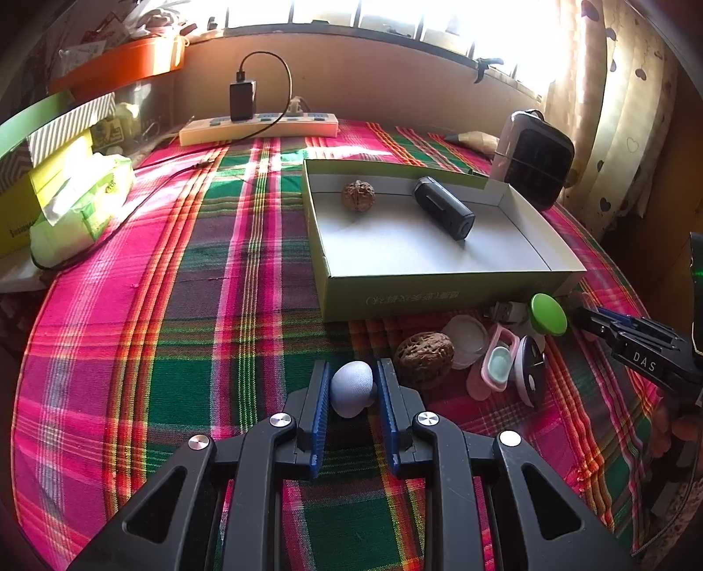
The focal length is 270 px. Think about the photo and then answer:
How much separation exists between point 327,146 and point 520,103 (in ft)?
1.939

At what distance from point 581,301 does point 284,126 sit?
447 millimetres

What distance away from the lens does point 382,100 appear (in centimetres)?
48.0

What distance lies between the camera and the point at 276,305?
0.152m

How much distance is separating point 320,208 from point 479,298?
0.473 feet

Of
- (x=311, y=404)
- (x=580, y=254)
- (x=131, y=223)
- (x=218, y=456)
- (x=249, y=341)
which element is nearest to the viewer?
(x=218, y=456)

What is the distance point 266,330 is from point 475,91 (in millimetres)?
699

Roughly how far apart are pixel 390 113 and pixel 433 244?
18.73 inches

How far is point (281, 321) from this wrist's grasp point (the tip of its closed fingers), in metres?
0.047

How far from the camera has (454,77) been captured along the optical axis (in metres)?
0.434

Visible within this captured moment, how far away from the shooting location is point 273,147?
316 mm

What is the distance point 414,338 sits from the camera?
0.416 feet

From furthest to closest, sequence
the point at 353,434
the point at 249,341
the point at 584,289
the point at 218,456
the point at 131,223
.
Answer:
the point at 584,289 → the point at 131,223 → the point at 249,341 → the point at 353,434 → the point at 218,456

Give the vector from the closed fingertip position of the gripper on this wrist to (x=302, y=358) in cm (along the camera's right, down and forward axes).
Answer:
(-2.5, -0.4, 0.4)

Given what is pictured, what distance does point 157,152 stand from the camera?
0.999 feet

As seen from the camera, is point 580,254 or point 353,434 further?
point 580,254

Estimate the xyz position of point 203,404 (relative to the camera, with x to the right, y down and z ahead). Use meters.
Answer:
(-0.072, 0.051, 0.110)

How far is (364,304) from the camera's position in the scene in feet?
0.468

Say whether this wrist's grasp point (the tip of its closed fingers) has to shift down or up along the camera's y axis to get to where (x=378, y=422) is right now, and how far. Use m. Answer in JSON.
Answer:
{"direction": "down", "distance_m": 0.024}

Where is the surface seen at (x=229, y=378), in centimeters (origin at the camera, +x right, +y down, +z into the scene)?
(-6.1, 4.0, 12.1)

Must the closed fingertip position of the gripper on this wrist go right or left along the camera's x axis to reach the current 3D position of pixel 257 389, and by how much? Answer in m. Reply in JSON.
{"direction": "left", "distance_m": 0.045}

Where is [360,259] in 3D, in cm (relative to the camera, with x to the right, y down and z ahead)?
(0.6, -2.7, 18.6)

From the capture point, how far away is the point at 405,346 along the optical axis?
0.413ft

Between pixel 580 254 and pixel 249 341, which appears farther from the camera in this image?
pixel 580 254

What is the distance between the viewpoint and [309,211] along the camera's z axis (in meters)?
0.173

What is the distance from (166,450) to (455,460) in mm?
123

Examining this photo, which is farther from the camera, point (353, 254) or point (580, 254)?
point (580, 254)
